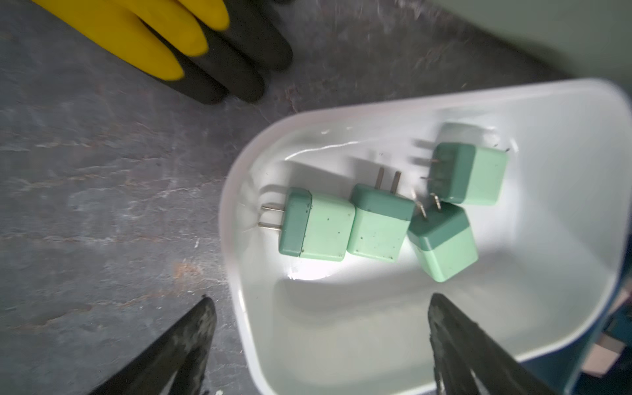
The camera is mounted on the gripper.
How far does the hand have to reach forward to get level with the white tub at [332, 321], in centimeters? about 5.8 centimetres
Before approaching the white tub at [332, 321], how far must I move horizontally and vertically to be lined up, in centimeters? 1.2 centimetres right / 8.6 centimetres down
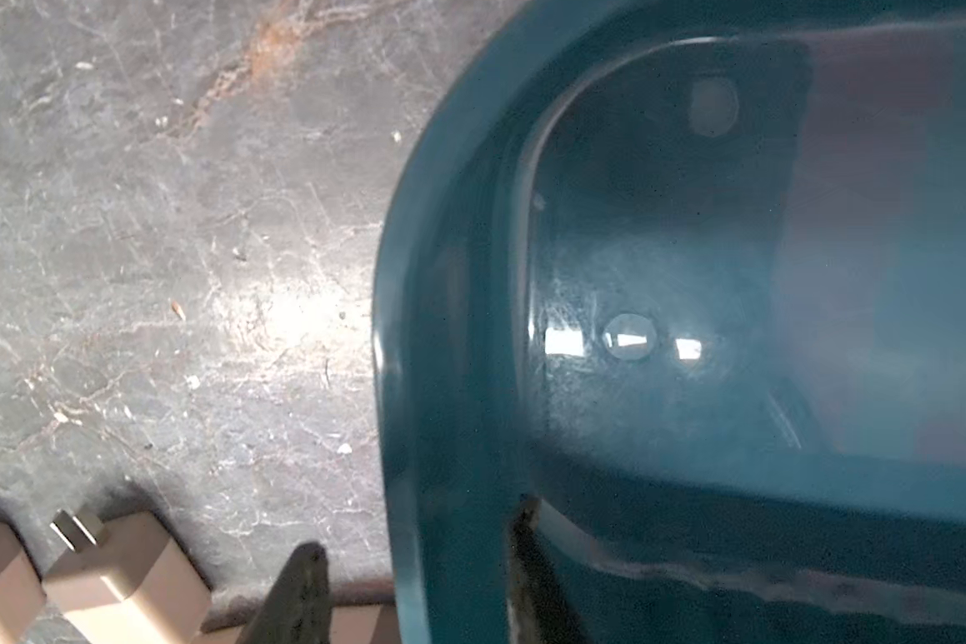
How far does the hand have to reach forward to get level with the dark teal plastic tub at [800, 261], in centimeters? about 4.8 centimetres
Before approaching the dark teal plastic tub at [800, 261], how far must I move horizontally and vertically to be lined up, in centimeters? 8.4 centimetres right / 3.6 centimetres up
